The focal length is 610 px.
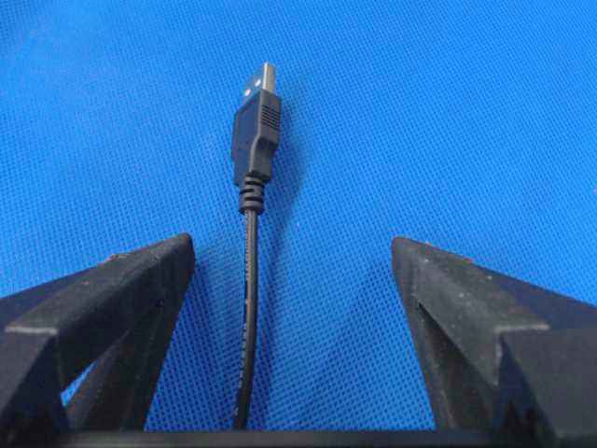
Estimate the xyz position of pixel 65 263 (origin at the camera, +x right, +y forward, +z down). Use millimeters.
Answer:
(-60, 160, 8)

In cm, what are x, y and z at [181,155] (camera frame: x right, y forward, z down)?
(-3.3, 17.6, -2.2)

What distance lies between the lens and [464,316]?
0.346ft

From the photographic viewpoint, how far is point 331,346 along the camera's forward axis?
0.511ft

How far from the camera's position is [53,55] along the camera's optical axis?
0.19 metres

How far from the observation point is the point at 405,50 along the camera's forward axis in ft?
0.65

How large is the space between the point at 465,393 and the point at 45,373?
0.253ft

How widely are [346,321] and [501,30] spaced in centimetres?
11.6

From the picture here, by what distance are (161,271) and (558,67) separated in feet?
0.48

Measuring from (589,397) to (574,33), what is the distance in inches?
6.54

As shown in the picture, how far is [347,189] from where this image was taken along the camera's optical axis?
0.17 m

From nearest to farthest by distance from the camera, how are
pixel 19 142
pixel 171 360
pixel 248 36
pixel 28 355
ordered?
1. pixel 28 355
2. pixel 171 360
3. pixel 19 142
4. pixel 248 36

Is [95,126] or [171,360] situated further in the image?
[95,126]

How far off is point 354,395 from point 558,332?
0.07 metres

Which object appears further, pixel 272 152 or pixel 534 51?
pixel 534 51

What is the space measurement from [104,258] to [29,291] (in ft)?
0.16

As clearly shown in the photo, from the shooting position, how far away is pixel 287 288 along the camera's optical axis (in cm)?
16.1

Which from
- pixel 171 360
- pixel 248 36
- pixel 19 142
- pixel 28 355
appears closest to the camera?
pixel 28 355

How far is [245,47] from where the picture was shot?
0.636 feet

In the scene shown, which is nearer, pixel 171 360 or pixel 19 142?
pixel 171 360

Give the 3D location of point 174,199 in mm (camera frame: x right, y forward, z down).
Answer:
(-34, 170, -9)

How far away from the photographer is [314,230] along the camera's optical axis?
169 mm

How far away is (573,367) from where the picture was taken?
8.1cm
